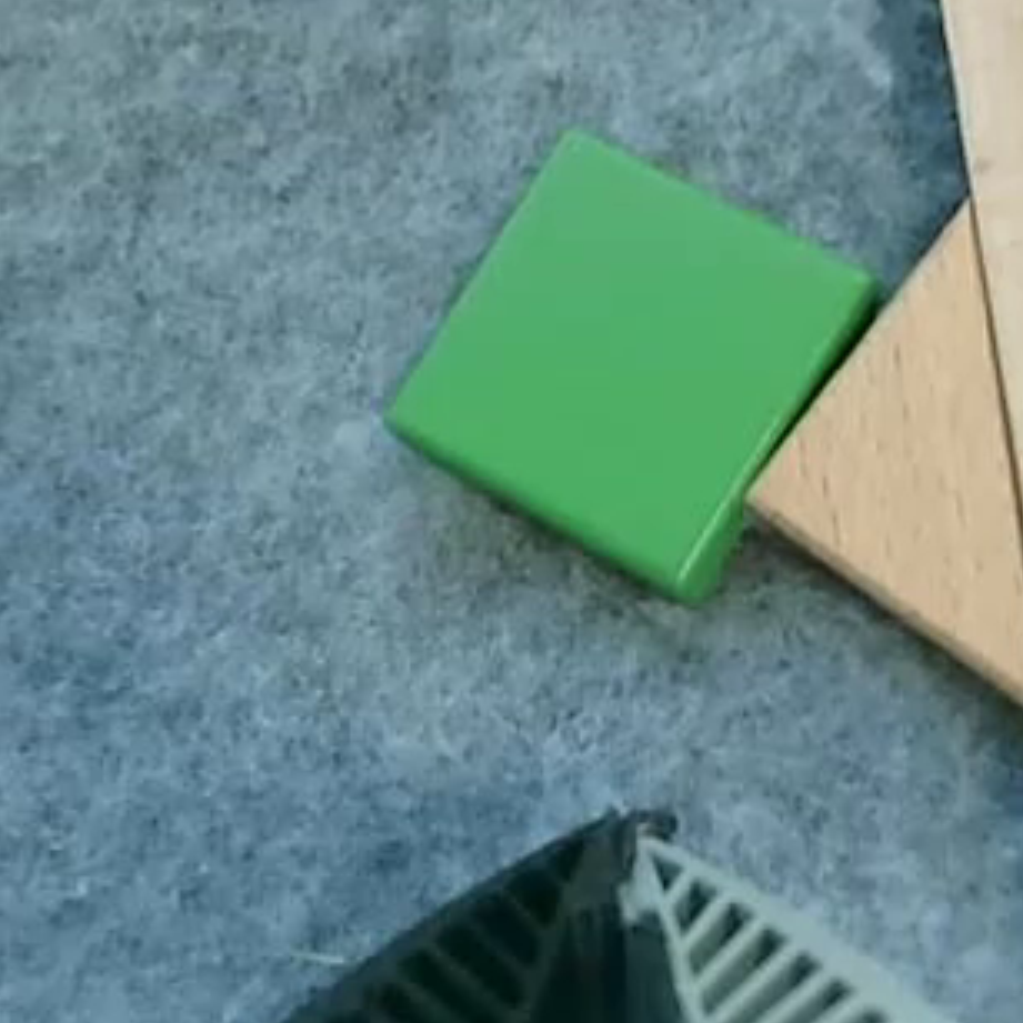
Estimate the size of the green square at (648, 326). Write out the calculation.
Actual span ≈ 3.5 cm
Endpoints: (540, 517), (720, 201)
Span in the image = √((720 - 540)² + (517 - 201)²) = 364 px
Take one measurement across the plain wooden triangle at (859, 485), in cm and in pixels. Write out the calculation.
Actual span ≈ 2.4 cm
Endpoints: (751, 503), (1010, 460)
Span in the image = √((1010 - 751)² + (503 - 460)²) = 263 px
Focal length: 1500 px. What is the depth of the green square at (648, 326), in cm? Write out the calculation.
Distance = focal length × actual span / span in the image = 1500 × 3.5 / 364 = 14.4 cm
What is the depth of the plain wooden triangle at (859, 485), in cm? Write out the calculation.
Distance = focal length × actual span / span in the image = 1500 × 2.4 / 263 = 13.7 cm
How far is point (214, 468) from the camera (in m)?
0.17
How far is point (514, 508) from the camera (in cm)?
15.8
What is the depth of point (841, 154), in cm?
15.5
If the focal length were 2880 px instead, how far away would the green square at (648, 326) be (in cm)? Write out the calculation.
Distance = focal length × actual span / span in the image = 2880 × 3.5 / 364 = 27.7 cm
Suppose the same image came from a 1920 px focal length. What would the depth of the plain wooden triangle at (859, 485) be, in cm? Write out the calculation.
Distance = focal length × actual span / span in the image = 1920 × 2.4 / 263 = 17.5 cm
